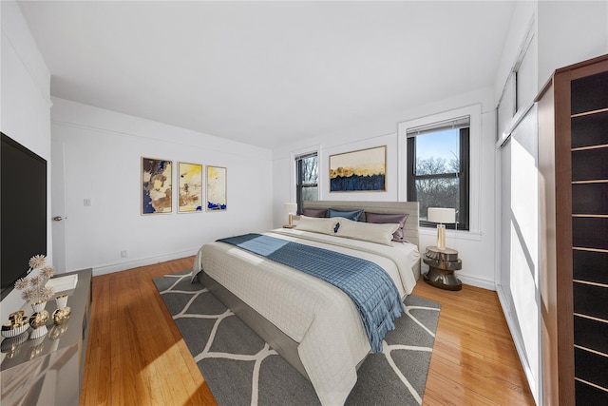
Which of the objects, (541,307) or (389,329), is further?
(389,329)

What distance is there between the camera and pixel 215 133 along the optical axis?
428 centimetres

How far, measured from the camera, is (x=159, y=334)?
72.6 inches

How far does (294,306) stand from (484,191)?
279 cm

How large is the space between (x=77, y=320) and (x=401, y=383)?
214cm

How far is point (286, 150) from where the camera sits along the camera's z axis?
5188 millimetres

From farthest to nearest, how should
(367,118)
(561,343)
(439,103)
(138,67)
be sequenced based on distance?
(367,118), (439,103), (138,67), (561,343)

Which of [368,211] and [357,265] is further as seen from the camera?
[368,211]

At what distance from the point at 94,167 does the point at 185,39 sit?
266 cm

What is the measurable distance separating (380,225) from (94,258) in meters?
4.28

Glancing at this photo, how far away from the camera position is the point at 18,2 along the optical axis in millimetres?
1474

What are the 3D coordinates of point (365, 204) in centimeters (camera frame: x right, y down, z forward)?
(108, 3, 361)

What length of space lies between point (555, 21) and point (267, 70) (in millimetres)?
2162

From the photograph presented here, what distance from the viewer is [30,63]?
172cm

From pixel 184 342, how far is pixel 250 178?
3.86 m

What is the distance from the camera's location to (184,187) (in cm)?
402

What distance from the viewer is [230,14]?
1.56 meters

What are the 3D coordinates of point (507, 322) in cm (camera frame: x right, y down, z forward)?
(188, 110, 189)

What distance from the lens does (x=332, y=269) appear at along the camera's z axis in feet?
5.83

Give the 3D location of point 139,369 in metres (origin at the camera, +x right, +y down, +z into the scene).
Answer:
(-1.19, 1.20, 1.48)

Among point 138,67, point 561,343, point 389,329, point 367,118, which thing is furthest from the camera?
point 367,118

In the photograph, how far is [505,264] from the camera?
2.12 meters

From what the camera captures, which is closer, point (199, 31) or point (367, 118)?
point (199, 31)
